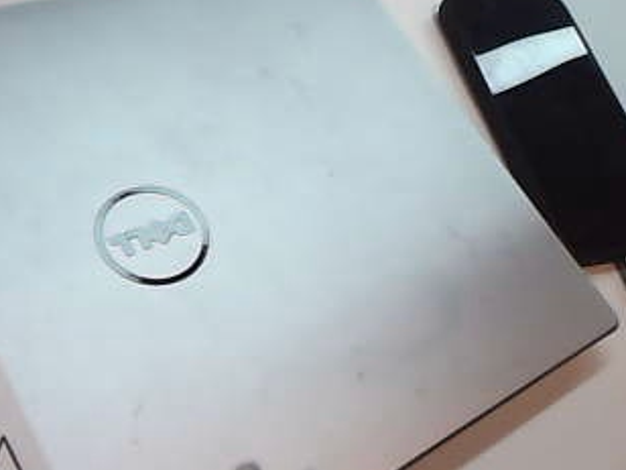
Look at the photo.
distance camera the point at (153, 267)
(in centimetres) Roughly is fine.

33

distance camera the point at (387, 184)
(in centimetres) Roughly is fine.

38

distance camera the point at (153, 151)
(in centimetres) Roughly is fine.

35

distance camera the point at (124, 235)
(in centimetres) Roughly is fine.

33

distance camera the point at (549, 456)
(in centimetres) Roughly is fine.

36

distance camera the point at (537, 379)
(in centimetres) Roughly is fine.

36

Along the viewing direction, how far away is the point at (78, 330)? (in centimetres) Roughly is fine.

31

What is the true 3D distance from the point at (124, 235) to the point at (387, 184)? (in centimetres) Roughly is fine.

11

